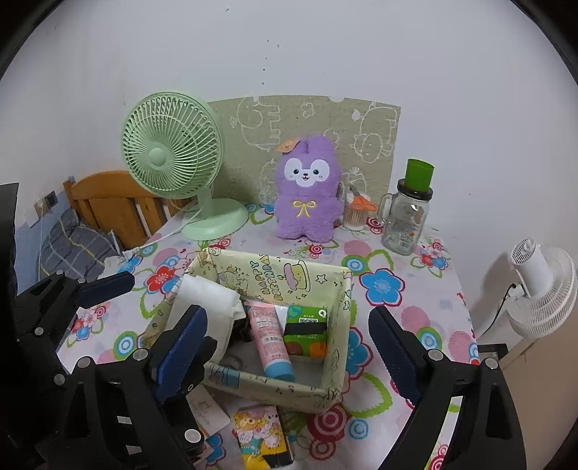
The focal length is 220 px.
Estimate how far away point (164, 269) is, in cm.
40.4
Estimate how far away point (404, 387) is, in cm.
6.6
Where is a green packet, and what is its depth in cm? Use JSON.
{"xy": [306, 327], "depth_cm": 26.7}
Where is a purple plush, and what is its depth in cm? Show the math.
Location: (307, 173)
Edges: (277, 189), (336, 189)
Size in pixels = 336 - 277 = 59 px
True size ≈ 12.1 cm
Distance from the camera = focal length × true size / size in pixels = 220 × 12.1 / 59 = 45.1 cm
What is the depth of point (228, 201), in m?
0.568
